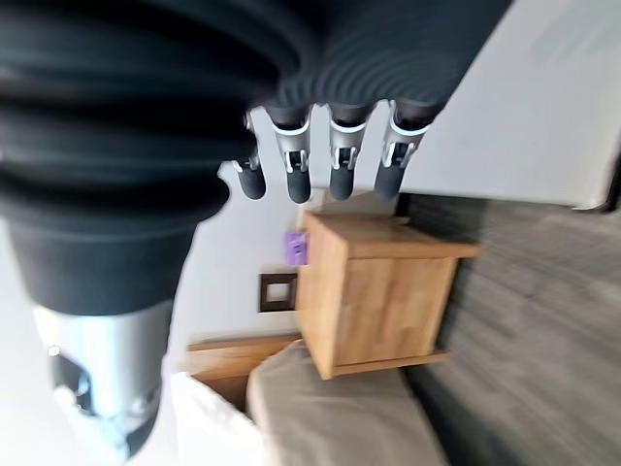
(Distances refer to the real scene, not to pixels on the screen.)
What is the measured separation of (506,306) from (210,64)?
2.952ft

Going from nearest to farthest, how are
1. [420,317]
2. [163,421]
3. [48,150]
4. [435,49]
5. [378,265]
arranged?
1. [48,150]
2. [435,49]
3. [378,265]
4. [420,317]
5. [163,421]

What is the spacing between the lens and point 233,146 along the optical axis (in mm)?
72

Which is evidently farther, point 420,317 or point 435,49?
point 420,317

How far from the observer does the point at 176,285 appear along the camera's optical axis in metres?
0.12

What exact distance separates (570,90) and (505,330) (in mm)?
550

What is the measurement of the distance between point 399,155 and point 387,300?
0.71m

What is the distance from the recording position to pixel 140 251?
8.3 cm

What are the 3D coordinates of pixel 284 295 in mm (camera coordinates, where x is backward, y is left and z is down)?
(-1036, 36, 165)

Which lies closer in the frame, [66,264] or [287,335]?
[66,264]

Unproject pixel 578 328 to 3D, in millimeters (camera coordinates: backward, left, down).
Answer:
(-616, -571, 165)

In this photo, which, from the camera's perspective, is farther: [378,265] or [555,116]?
[378,265]

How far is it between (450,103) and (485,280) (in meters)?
0.57

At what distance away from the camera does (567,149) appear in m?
0.49

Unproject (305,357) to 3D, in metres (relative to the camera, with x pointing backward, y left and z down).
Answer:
(-1.023, -0.032, 0.369)

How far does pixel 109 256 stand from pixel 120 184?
2.0 cm

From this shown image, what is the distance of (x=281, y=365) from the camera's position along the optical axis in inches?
39.19

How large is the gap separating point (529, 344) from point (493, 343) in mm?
94

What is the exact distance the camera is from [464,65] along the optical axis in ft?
0.28

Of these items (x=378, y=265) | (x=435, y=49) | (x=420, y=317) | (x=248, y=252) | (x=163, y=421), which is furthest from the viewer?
(x=163, y=421)

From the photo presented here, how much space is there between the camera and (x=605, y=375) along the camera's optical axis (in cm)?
57.0

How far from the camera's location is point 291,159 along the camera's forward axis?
0.16 m

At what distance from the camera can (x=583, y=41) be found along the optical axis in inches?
16.82
